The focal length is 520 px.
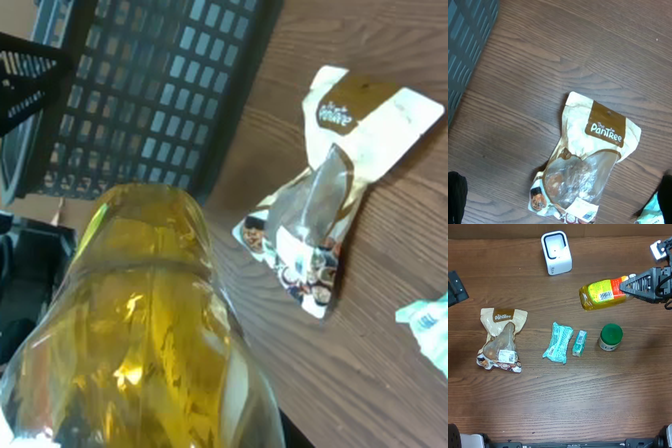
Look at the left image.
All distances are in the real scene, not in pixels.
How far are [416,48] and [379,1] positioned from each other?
90 millimetres

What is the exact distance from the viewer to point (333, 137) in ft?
1.605

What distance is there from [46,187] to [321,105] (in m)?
0.342

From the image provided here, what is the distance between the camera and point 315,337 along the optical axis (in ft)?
1.708

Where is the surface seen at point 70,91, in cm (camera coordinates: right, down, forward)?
(-18.1, -15.7, 58.4)

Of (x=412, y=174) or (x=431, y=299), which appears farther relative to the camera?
(x=412, y=174)

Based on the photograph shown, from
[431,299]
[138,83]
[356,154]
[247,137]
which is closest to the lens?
[431,299]

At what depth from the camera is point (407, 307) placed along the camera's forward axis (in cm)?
41.9

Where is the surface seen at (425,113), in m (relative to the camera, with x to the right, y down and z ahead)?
(0.159, -0.090, 0.446)

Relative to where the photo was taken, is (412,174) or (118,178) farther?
(118,178)

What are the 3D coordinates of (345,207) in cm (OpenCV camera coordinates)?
(10.8, -1.6, 49.6)

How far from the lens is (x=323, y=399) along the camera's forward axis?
495 millimetres

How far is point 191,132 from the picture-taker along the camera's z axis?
694 millimetres

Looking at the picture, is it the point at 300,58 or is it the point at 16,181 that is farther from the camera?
the point at 300,58

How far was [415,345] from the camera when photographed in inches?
17.00

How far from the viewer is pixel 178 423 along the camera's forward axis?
3.05 inches

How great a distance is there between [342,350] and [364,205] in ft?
0.443

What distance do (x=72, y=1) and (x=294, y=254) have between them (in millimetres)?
357

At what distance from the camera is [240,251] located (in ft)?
2.155

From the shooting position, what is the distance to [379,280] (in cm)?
47.6

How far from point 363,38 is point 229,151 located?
236 millimetres

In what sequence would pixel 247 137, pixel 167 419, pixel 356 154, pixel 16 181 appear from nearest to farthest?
pixel 167 419, pixel 356 154, pixel 16 181, pixel 247 137

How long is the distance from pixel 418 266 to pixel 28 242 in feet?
13.368
